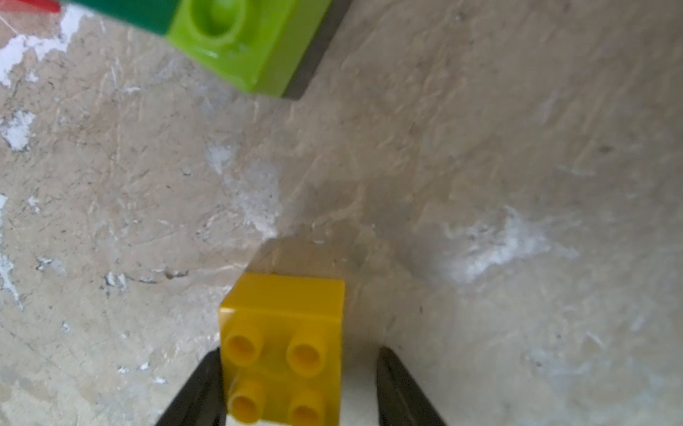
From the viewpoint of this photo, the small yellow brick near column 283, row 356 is 84 mm away.
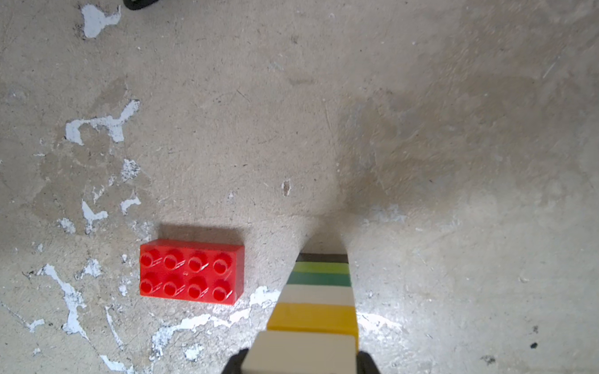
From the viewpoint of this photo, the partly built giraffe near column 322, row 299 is 135 mm away.
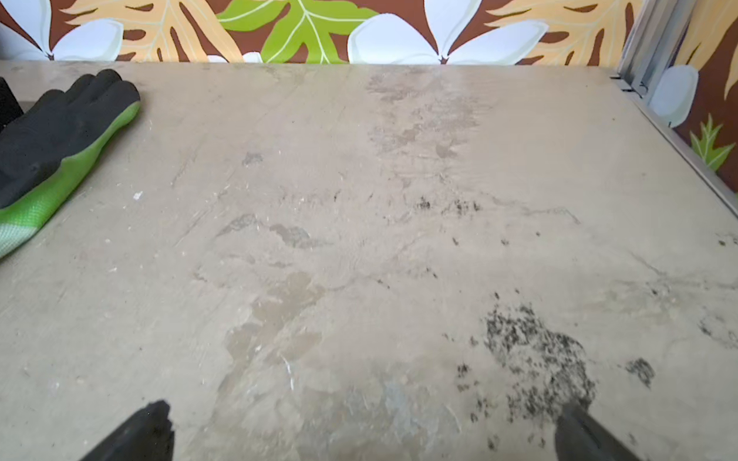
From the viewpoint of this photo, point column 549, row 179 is 297 mm away.
